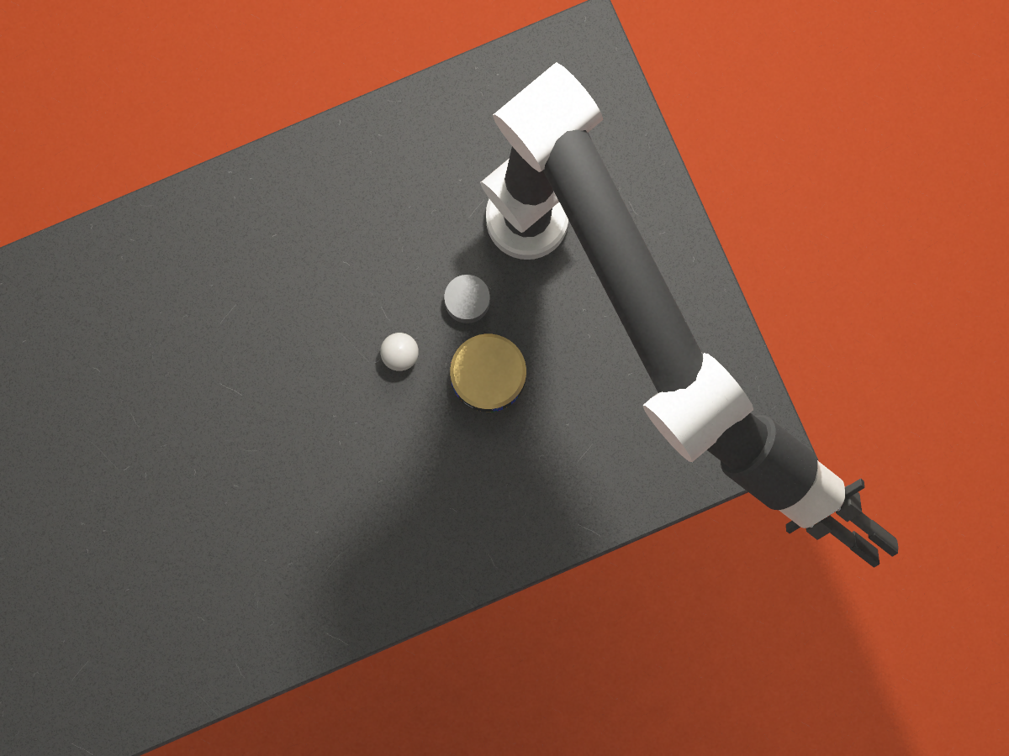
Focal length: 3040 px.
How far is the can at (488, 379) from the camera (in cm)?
339.1
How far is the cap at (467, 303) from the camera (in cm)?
349.3
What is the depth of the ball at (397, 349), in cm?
345.1
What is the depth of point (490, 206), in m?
3.413
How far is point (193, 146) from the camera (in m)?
4.299
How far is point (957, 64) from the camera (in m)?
4.319
